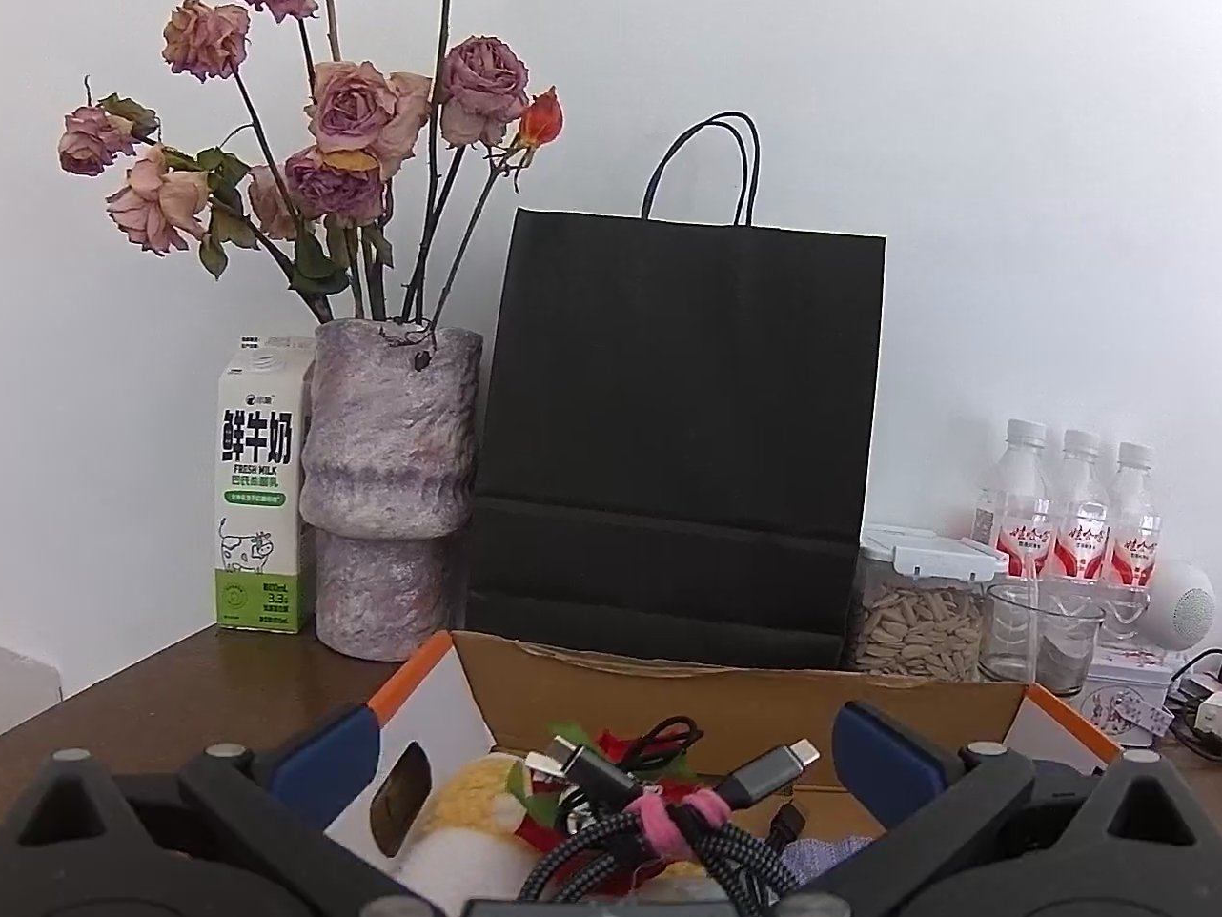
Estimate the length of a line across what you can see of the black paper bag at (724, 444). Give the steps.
Physical size ≈ 25.1 cm
Opposite edges: (485, 421), (869, 458)
Size in pixels = √((869 − 485)² + (458 − 421)²) = 386 px
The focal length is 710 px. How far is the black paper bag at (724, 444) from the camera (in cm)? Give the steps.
Distance from the camera = focal length × physical size / size in pixels = 710 × 25.1 / 386 = 46.2 cm
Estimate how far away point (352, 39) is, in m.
0.527
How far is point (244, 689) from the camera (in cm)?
41.3
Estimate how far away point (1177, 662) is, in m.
0.488
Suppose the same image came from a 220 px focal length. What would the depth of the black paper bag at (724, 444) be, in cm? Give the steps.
Distance from the camera = focal length × physical size / size in pixels = 220 × 25.1 / 386 = 14.3 cm
